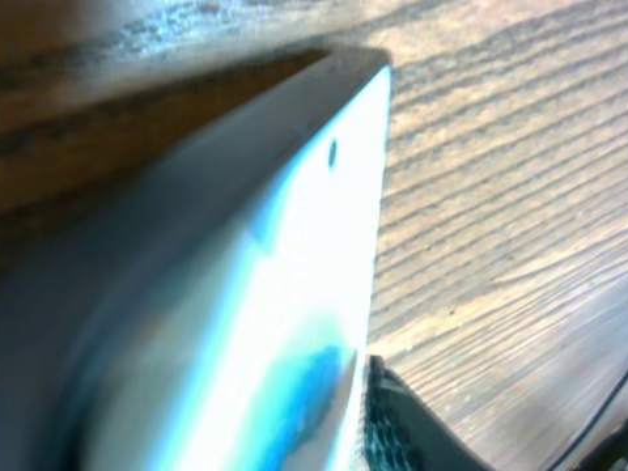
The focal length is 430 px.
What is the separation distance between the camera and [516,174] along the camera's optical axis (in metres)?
0.122

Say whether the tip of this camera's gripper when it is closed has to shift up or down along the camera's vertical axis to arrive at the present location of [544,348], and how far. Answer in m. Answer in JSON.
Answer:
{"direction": "down", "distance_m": 0.022}

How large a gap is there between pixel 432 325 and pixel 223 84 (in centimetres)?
10.2

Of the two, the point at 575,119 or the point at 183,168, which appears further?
the point at 575,119

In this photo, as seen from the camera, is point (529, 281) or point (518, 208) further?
point (529, 281)

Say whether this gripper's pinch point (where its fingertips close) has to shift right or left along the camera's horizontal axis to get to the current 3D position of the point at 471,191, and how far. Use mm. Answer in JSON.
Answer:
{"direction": "right", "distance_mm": 44}

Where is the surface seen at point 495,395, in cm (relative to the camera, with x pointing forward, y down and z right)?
(20.2, 7.6, 8.6)

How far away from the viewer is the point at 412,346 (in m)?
0.136

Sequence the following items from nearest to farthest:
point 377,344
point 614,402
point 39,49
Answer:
1. point 39,49
2. point 377,344
3. point 614,402

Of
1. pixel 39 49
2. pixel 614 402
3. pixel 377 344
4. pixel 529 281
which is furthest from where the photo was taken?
pixel 614 402

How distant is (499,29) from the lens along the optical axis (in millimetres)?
92

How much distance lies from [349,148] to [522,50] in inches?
2.26

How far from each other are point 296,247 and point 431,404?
4.91 inches

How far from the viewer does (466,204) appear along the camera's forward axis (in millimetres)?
116

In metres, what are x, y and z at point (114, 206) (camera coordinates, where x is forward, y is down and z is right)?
(0.061, -0.004, -0.029)

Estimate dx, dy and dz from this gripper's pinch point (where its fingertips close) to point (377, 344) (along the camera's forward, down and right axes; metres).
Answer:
(0.029, -0.002, 0.021)

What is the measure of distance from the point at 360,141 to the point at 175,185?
0.107 feet

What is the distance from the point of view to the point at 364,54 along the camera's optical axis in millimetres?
76

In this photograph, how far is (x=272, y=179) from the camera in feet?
0.205

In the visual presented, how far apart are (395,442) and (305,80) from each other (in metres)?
0.061

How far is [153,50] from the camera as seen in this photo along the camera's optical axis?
58mm

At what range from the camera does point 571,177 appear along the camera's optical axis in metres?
0.141

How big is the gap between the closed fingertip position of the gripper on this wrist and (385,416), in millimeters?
25

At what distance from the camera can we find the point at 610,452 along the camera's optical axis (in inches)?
18.36

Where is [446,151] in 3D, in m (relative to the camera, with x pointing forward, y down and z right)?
(0.101, -0.020, 0.031)

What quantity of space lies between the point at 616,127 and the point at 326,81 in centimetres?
12.4

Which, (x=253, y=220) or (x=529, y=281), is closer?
(x=253, y=220)
